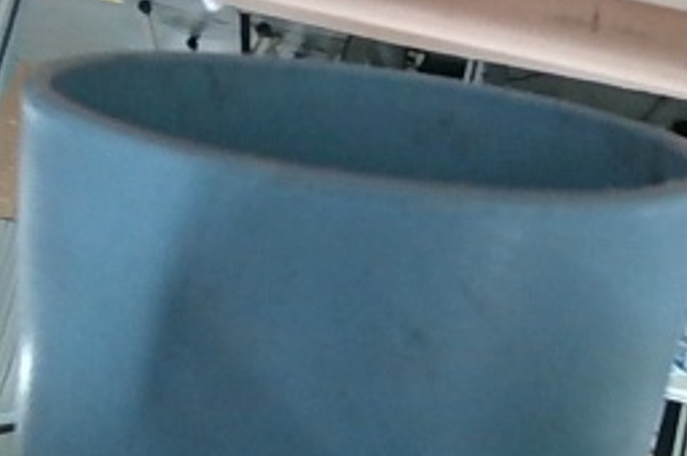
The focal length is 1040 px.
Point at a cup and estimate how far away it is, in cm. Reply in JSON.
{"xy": [347, 417], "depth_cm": 9.9}
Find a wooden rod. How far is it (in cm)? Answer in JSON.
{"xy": [682, 41], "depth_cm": 17.0}
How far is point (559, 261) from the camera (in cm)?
9.8
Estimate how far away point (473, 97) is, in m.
0.15
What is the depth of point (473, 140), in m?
0.15
